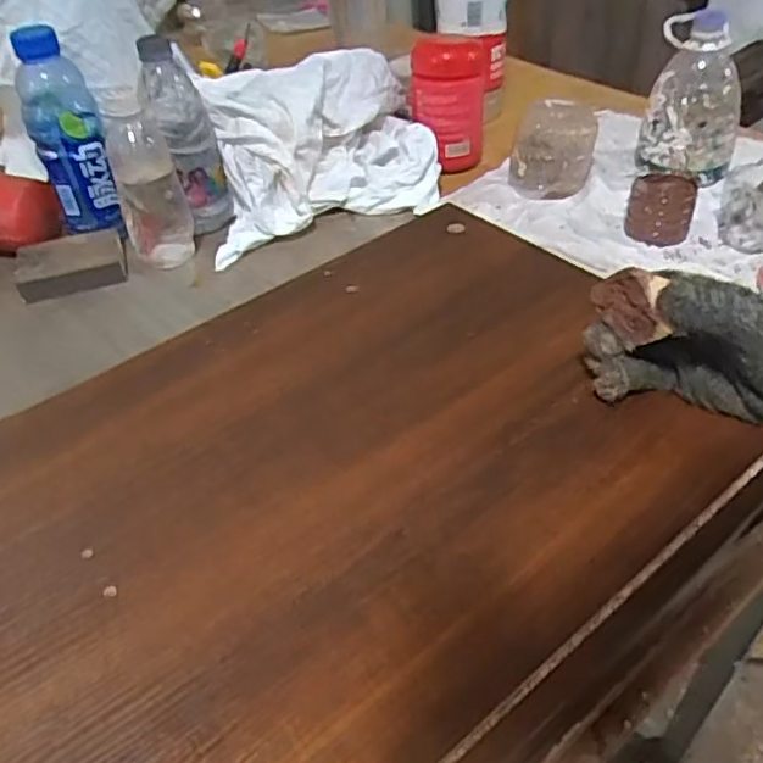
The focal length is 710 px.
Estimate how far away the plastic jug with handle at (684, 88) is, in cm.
78.3
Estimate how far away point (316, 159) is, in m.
0.74
